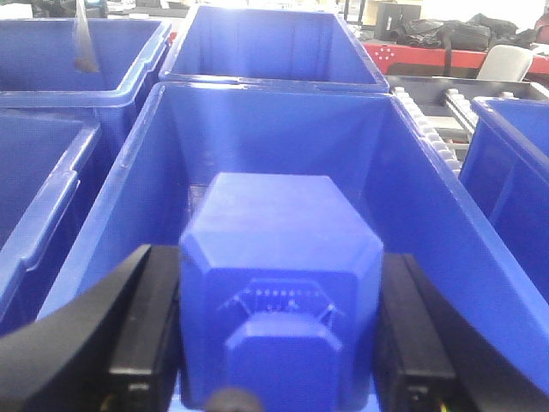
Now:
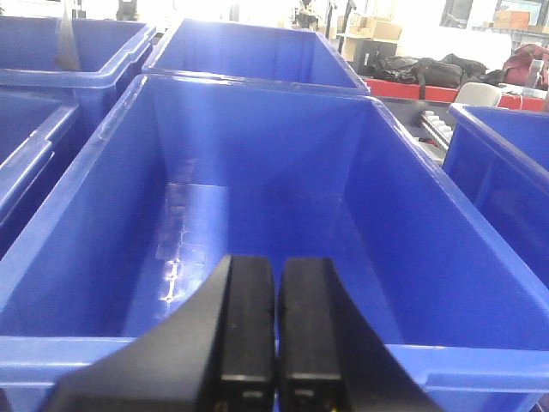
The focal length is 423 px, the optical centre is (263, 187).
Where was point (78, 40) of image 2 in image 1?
[95, 41]
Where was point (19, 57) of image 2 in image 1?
[39, 61]
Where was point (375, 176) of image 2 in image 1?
[394, 178]
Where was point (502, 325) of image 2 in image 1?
[515, 353]
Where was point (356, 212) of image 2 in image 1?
[376, 211]
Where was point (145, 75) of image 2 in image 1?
[162, 84]
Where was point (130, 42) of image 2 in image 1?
[146, 48]
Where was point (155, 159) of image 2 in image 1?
[176, 165]
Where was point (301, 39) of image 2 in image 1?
[319, 23]
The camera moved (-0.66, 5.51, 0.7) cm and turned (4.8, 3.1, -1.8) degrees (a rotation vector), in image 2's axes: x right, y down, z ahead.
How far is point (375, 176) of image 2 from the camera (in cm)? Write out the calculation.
In image 1: (394, 178)
Lens distortion: small
Without the rotation = (394, 178) rotated by (-4.8, -3.1, 1.8) degrees = (369, 217)
Parallax in y = 217 - 176 = 41 px
Pixels from centre = 217 - 187 = 30 px
Depth = (focal length · move down - pixels from centre · move ahead) / parallax = (423 · 5.51 - 30 · 0.7) / 41 = (2330.73 - 21) / 41 = 2309.73 / 41 = 56.3 cm
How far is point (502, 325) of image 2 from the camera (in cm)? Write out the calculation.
In image 1: (515, 353)
Lens distortion: small
Without the rotation = (515, 353) rotated by (-4.8, -3.1, 1.8) degrees = (488, 397)
Parallax in y = 397 - 325 = 72 px
Pixels from centre = 397 - 187 = 210 px
Depth = (focal length · move down - pixels from centre · move ahead) / parallax = (423 · 5.51 - 210 · 0.7) / 72 = (2330.73 - 147) / 72 = 2183.73 / 72 = 30.3 cm
